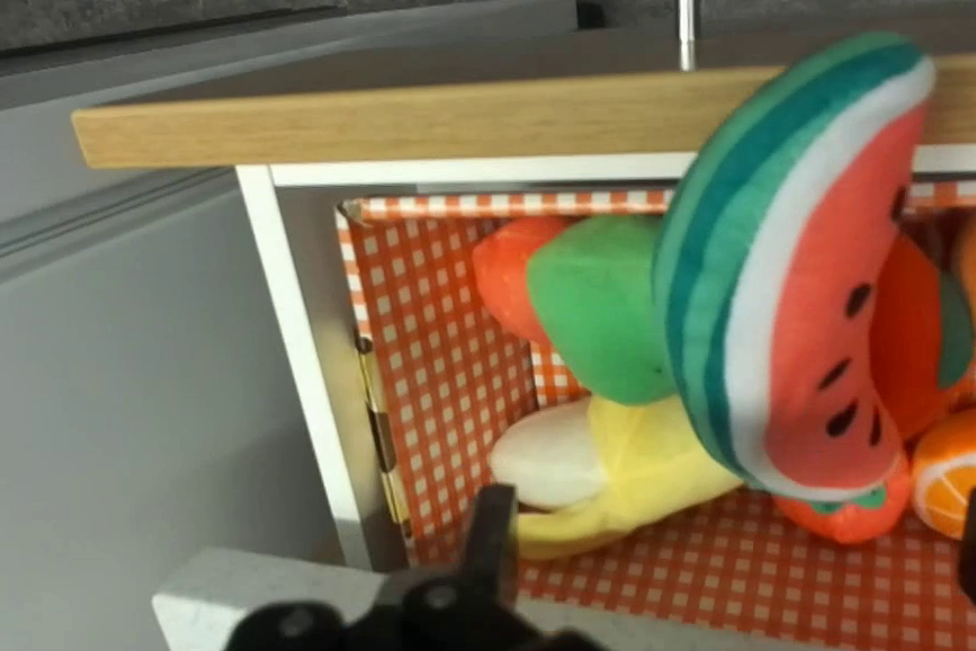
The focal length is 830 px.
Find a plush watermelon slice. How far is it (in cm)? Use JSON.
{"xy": [780, 229], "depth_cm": 16.0}
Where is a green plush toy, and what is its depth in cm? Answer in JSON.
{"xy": [590, 285], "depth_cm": 25.8}
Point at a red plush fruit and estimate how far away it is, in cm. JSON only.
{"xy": [510, 246], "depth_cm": 29.9}
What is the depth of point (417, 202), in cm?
25.8
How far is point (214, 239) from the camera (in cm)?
41.1
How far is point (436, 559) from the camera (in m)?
0.34
